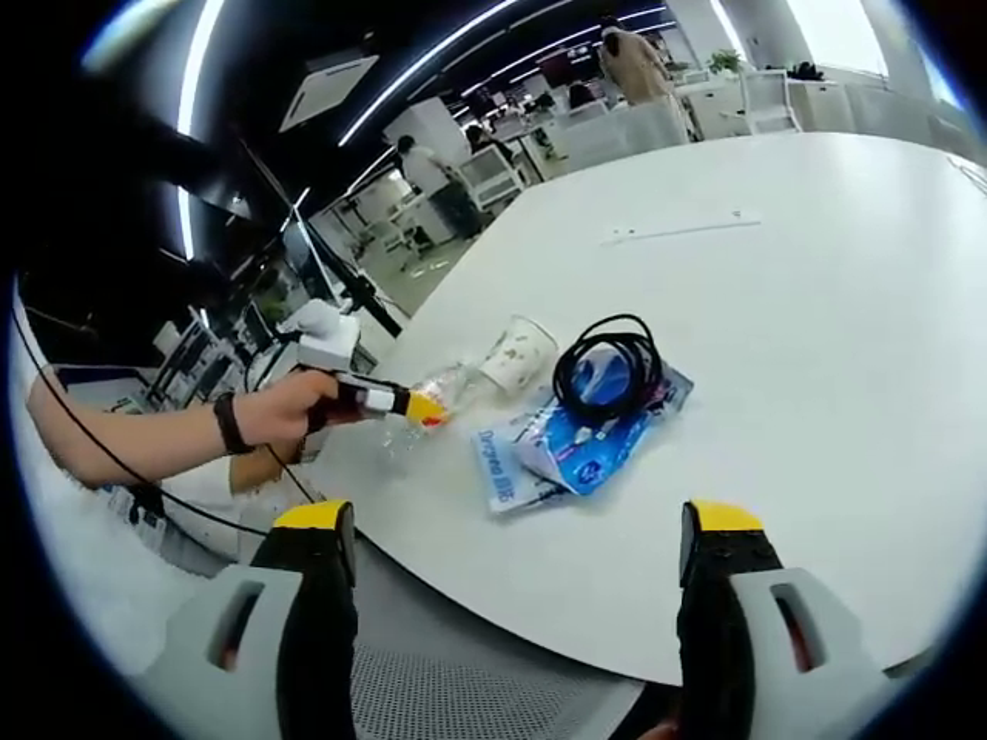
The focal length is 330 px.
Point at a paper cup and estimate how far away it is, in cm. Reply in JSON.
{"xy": [526, 347], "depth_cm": 36.4}
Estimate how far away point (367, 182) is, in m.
4.343
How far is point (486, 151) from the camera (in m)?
2.562
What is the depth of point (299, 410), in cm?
29.7
